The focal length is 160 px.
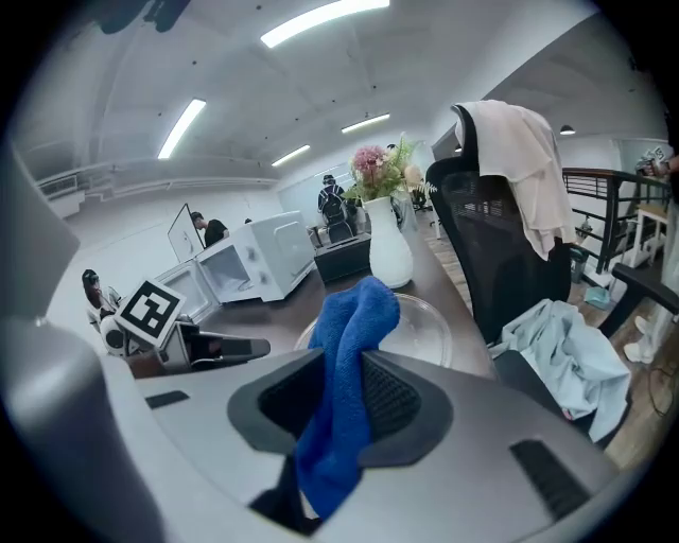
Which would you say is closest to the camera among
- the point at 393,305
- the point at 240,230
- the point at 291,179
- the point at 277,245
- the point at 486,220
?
the point at 393,305

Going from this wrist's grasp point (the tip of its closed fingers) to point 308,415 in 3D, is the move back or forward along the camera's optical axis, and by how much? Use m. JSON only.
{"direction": "back", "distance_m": 0.026}

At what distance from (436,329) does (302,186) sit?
5871 mm

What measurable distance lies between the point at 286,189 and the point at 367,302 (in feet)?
20.391

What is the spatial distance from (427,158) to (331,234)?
155.81 inches

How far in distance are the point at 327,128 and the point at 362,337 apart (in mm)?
6087

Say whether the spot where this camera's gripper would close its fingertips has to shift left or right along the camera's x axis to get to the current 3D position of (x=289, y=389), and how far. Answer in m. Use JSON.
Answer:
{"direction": "left", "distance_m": 0.020}

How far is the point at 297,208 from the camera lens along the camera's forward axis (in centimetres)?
534.6

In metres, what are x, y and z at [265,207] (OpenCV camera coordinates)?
(-2.682, -2.227, 5.095)

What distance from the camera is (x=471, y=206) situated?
29.1cm

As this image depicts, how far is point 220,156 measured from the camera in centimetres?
300.9

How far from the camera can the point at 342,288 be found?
449 mm

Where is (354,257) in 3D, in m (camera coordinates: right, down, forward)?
(0.039, -0.042, 0.492)

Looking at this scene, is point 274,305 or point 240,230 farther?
point 274,305

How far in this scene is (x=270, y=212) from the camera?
525.7cm

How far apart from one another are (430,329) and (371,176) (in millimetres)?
288

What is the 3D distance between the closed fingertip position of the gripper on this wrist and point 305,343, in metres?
0.204

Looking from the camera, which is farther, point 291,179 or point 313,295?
point 291,179

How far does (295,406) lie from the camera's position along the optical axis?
0.233ft

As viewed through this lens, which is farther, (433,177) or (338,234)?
(338,234)

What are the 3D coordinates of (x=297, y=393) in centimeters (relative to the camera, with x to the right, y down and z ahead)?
(-2.4, 6.7, 7.3)

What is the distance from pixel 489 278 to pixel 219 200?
5125 mm

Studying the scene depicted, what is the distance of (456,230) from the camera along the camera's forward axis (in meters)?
0.309

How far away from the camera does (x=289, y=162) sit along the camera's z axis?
15.864ft

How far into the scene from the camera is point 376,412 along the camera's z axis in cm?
7.9

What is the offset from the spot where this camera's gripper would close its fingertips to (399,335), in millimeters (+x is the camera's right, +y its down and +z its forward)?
(98, 51, 130)

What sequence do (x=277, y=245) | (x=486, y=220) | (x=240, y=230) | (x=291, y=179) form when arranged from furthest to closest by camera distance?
(x=291, y=179) → (x=277, y=245) → (x=240, y=230) → (x=486, y=220)
